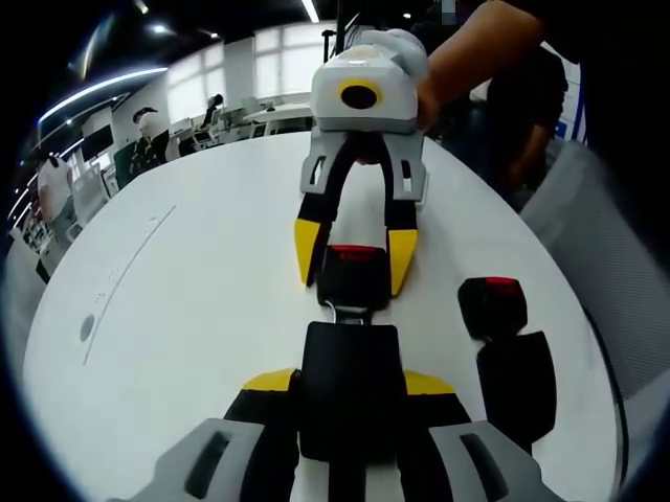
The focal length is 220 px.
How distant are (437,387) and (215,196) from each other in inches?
14.65

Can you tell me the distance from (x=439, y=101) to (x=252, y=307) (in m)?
0.254

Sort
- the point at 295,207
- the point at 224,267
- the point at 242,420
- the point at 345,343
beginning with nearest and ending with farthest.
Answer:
the point at 242,420, the point at 345,343, the point at 224,267, the point at 295,207

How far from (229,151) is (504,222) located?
670 millimetres

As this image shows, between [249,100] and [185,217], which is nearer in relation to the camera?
[185,217]

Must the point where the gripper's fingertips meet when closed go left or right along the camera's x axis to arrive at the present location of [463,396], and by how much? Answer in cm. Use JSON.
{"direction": "right", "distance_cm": 7.1}

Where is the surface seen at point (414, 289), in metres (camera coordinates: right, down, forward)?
(0.055, 0.017, 0.173)

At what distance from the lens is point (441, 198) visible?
0.934 ft

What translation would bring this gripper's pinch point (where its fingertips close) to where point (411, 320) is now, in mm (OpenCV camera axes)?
(44, -21, 37)

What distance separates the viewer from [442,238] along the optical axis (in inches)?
8.61

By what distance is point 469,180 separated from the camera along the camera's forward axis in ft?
1.153

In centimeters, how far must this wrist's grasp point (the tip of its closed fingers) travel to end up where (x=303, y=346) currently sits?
4.0

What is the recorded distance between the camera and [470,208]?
271 mm

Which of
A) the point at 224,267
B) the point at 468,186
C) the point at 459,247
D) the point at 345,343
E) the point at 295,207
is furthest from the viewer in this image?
the point at 468,186

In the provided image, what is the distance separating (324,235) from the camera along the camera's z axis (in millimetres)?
168

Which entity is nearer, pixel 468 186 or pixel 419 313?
pixel 419 313

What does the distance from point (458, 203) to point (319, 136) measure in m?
0.216

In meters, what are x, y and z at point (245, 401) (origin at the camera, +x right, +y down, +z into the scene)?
(-0.042, 0.055, 0.073)

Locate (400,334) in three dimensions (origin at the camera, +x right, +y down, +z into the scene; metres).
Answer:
(0.037, 0.045, 0.145)

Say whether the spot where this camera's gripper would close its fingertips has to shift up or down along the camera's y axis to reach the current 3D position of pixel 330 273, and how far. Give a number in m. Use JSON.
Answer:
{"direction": "up", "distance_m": 0.055}

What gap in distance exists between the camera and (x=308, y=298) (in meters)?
0.166

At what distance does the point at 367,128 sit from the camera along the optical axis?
0.149 meters

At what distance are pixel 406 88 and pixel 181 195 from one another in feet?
1.359

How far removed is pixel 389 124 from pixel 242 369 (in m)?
0.203

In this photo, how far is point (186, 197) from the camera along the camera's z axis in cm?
30.9

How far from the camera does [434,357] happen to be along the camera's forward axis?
132 mm

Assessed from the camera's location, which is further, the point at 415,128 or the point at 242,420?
the point at 415,128
